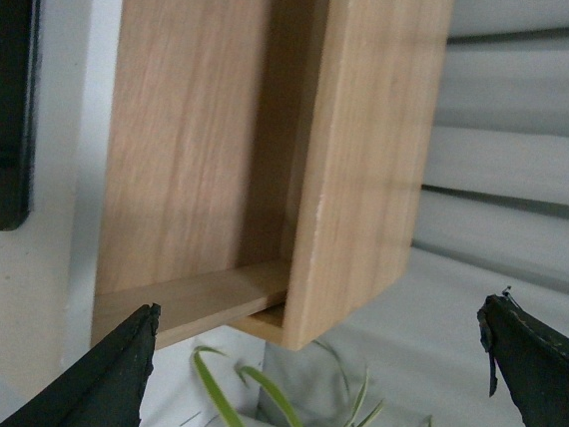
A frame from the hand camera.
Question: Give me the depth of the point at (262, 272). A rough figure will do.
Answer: Maybe 28cm.

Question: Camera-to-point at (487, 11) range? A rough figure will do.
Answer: The point at (487, 11) sits about 43cm away.

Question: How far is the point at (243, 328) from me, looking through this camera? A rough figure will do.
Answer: Looks like 23cm.

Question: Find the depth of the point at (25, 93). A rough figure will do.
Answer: I'd say 11cm.

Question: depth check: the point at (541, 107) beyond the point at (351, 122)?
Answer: Yes

